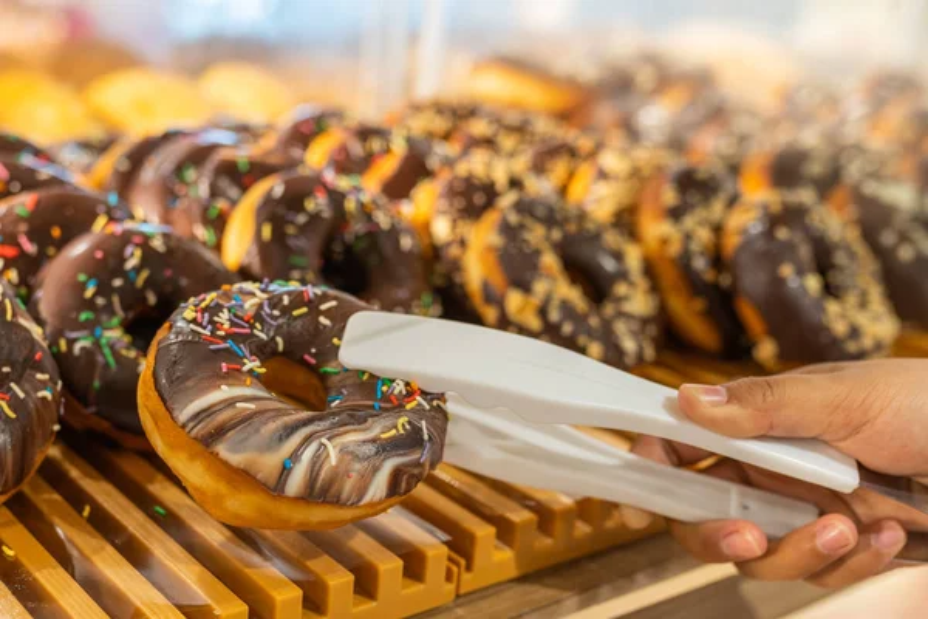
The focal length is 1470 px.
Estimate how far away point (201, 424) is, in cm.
40.8
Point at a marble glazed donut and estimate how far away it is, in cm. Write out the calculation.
Pixel: (276, 432)
Opposite edges: (152, 348), (424, 475)
Span in the image = sqrt((424 - 152)**2 + (475 - 348)**2) = 300 px
Real span ~ 8.6 cm
Distance = focal length * real span / span in the image = 1470 * 8.6 / 300 = 42.1 cm
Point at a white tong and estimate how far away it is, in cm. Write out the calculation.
Pixel: (576, 390)
Opposite edges: (344, 339), (854, 488)
Span in the image = sqrt((854 - 344)**2 + (488 - 339)**2) = 531 px
Real span ~ 16.0 cm
Distance = focal length * real span / span in the image = 1470 * 16.0 / 531 = 44.3 cm
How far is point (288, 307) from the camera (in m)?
0.462
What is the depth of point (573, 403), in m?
0.423
